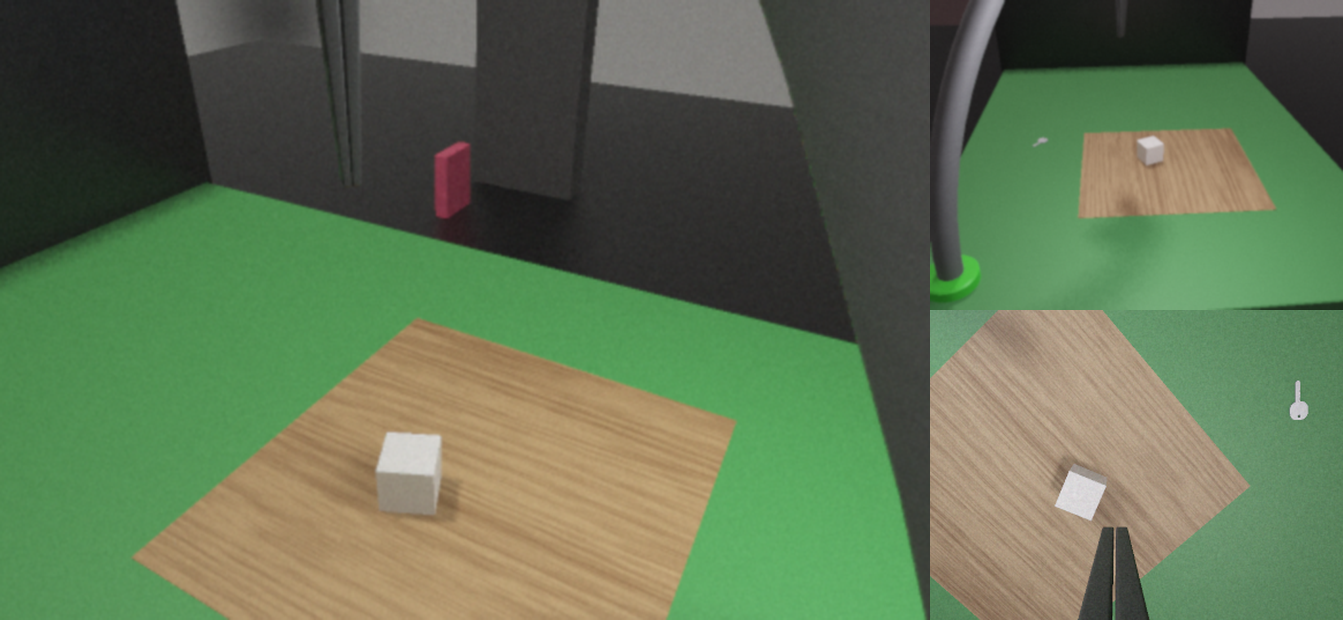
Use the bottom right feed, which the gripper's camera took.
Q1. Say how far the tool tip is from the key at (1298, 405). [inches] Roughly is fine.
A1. 15 inches away.

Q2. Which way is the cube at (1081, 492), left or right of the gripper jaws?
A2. Left, I think.

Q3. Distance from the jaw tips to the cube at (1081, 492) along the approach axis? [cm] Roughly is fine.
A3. The cube at (1081, 492): 25 centimetres.

